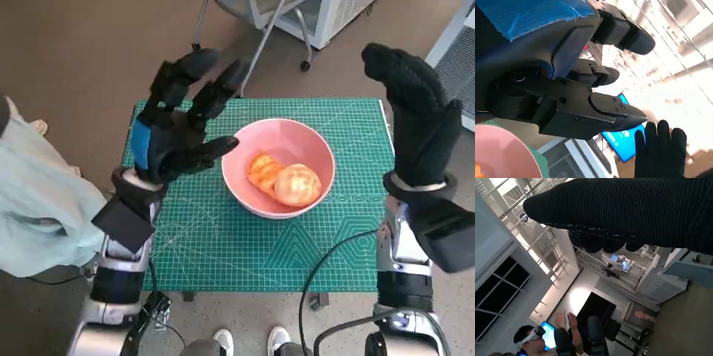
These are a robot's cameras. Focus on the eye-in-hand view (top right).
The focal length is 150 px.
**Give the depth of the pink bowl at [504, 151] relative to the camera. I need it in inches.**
It's 12.2 in away.

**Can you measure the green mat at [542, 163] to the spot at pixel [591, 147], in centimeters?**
About 64.4 cm.

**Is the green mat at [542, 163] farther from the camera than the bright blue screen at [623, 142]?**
no

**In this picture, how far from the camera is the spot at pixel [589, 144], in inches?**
Roughly 43.9 in.

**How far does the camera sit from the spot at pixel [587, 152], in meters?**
Roughly 1.058 m.

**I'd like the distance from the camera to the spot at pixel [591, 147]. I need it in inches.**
Close to 43.5 in.

